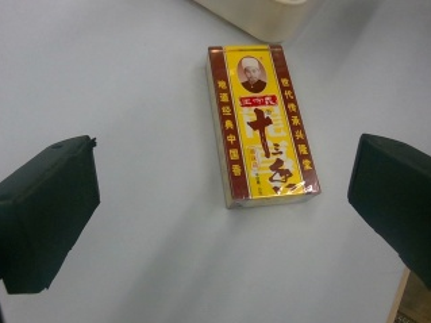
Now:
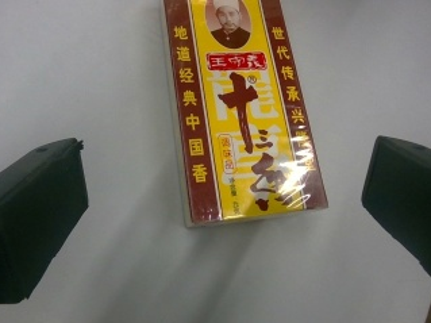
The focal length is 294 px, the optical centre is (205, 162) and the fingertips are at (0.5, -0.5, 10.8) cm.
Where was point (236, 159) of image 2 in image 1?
[259, 161]
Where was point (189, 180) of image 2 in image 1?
[230, 174]
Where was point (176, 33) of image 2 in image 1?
[219, 84]
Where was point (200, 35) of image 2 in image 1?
[234, 85]
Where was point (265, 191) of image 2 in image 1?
[278, 181]
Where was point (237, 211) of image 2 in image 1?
[260, 193]
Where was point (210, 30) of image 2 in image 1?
[240, 82]
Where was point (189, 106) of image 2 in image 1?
[229, 129]
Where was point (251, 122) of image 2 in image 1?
[268, 138]
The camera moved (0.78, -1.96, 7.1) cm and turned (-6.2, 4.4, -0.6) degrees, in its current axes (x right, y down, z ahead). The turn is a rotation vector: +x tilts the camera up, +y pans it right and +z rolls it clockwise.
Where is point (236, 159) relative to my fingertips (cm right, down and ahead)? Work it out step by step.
Same point in image 1: (259, 161)
Lens distortion: small
With the camera's turn undone = (259, 161) rotated by (6.2, -4.4, 0.6) degrees = (236, 130)
Shift in y = 130 - 159 = -29 px
Pixels from centre = 130 - 162 = -32 px
Depth = (focal length * move down - pixels from centre * move ahead) / shift = (294 * (-1.96) - (-32) * 7.1) / (-29) = (-576.24 - (-227.2)) / (-29) = -349.04 / (-29) = 12.0 cm
Right of the camera = (x - centre x) * depth / focal length = (236 - 205) * 12.0 / 294 = 1.3 cm
Down from the camera = (y - centre y) * depth / focal length = (159 - 162) * 12.0 / 294 = -0.1 cm
From the fingertips = (right, down, depth) - fingertips = (1.3, -0.1, 12.0) - (0.5, -0.5, 10.8) = (0.8, 0.4, 1.2) cm
Would the fingertips close on that exact spot? maybe
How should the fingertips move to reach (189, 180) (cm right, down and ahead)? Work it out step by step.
Same point in image 1: (230, 174)
Lens distortion: small
With the camera's turn undone = (230, 174) rotated by (6.2, -4.4, 0.6) degrees = (207, 142)
Shift in y = 142 - 180 = -38 px
Pixels from centre = 142 - 162 = -20 px
Depth = (focal length * move down - pixels from centre * move ahead) / shift = (294 * (-1.96) - (-20) * 7.1) / (-38) = (-576.24 - (-142)) / (-38) = -434.24 / (-38) = 11.4 cm
Right of the camera = (x - centre x) * depth / focal length = (189 - 205) * 11.4 / 294 = -0.6 cm
Down from the camera = (y - centre y) * depth / focal length = (180 - 162) * 11.4 / 294 = 0.7 cm
From the fingertips = (right, down, depth) - fingertips = (-0.6, 0.7, 11.4) - (0.5, -0.5, 10.8) = (-1.1, 1.2, 0.6) cm
Would the fingertips close on that exact spot? maybe
